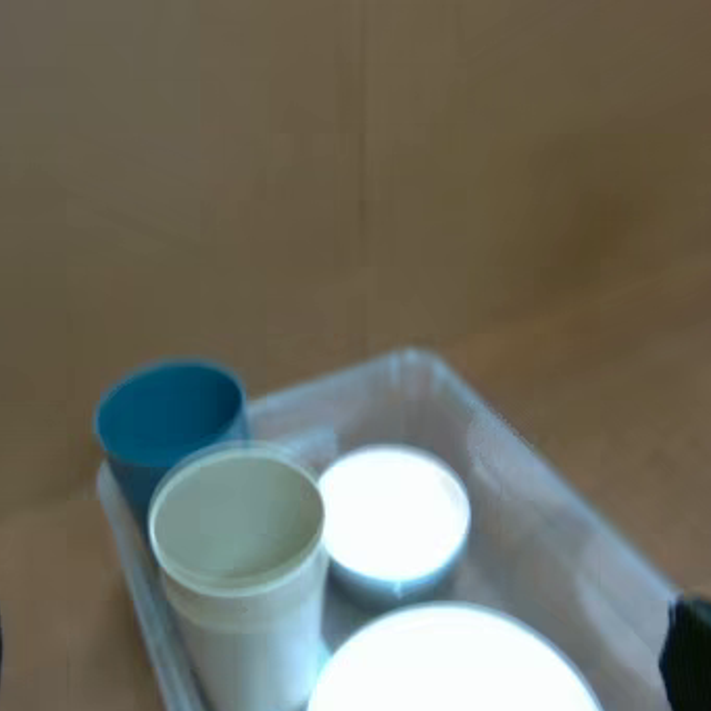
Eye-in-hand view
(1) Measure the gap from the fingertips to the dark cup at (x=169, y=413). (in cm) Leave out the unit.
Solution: 38.2
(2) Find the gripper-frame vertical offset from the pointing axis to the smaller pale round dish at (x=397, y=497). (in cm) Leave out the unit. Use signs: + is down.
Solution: 23.6
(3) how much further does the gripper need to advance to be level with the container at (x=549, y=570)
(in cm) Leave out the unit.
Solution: 30.1
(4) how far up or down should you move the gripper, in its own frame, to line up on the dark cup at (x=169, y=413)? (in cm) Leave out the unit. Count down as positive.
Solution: 15.2
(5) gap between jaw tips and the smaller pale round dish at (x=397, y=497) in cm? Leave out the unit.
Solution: 42.7
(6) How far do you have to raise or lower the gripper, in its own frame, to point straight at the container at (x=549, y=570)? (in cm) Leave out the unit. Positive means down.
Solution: 26.2
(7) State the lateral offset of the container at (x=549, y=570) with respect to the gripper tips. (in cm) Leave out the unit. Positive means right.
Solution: 15.1
